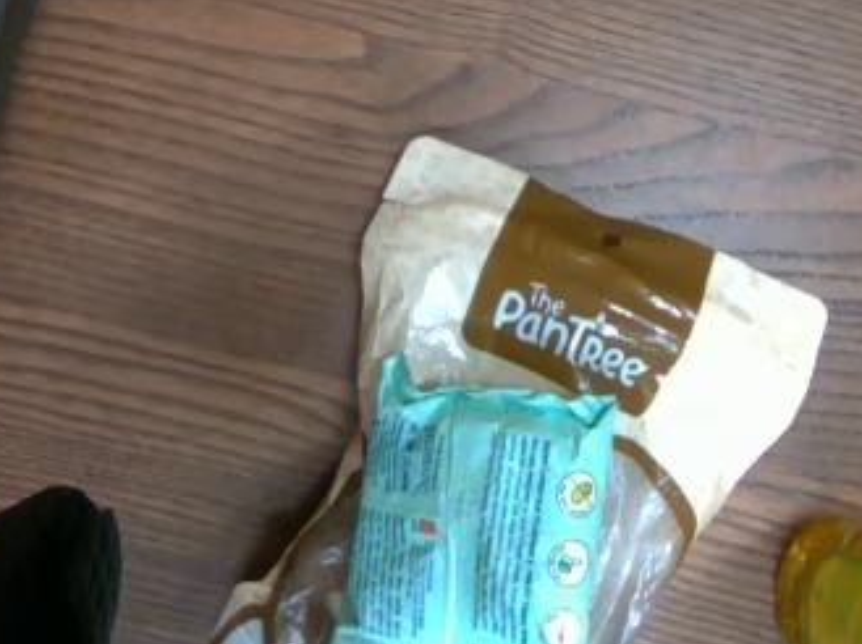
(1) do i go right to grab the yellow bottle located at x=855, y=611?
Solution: Yes.
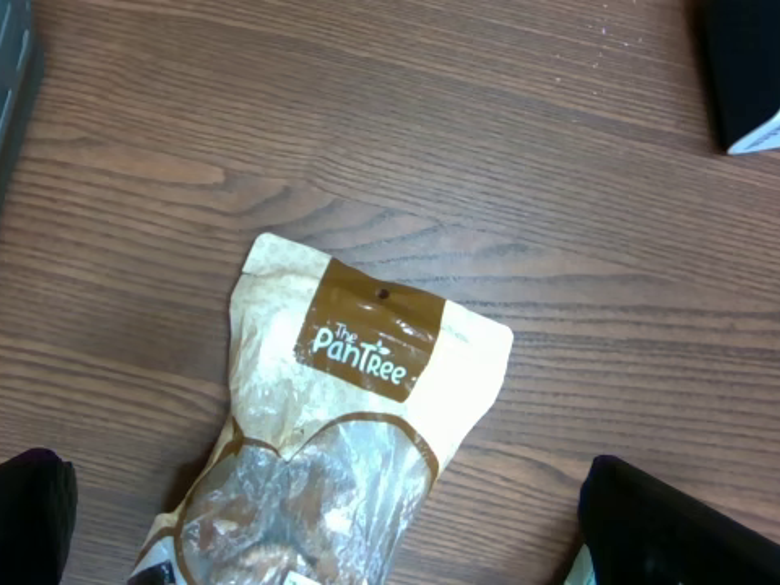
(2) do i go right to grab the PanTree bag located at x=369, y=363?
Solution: Yes.
